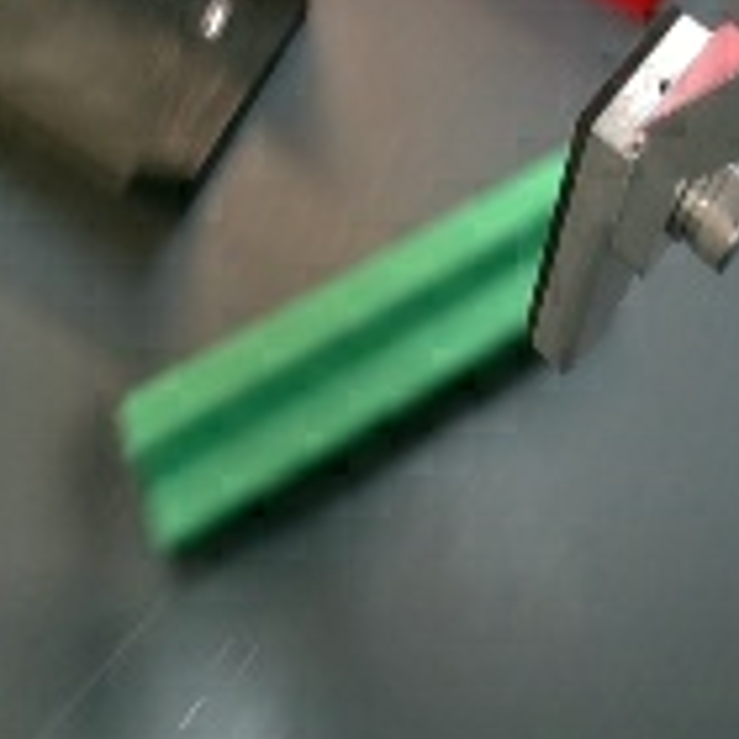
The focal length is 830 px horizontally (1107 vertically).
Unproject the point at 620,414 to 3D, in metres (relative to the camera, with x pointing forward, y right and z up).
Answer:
(0.252, 0.075, -0.010)

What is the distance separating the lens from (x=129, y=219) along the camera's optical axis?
0.27 metres

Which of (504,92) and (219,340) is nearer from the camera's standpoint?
(219,340)

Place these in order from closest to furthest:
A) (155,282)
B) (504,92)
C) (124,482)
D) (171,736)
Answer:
(171,736)
(124,482)
(155,282)
(504,92)

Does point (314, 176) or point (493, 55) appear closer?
point (314, 176)

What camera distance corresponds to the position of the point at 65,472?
24.1 cm

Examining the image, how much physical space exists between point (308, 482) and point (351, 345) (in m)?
0.04

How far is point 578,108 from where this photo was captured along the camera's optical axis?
0.970ft

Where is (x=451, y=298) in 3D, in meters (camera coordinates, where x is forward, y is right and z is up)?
(0.237, 0.023, 0.016)

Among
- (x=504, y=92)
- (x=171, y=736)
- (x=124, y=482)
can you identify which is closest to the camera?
(x=171, y=736)

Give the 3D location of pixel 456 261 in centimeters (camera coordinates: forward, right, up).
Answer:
(23.9, 2.5, 2.4)

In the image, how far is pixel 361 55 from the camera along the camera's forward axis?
0.30m

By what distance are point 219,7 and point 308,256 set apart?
0.08m

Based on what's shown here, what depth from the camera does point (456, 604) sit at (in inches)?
9.06

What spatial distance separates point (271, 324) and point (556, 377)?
8.8 centimetres

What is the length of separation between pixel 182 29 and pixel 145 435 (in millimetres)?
133

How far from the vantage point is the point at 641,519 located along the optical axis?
240 mm

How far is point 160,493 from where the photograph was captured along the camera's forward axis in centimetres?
21.6

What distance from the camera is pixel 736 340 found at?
0.860ft

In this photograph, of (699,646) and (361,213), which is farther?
(361,213)

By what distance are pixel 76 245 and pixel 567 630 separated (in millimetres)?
177

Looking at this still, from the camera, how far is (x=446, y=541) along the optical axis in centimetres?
23.6
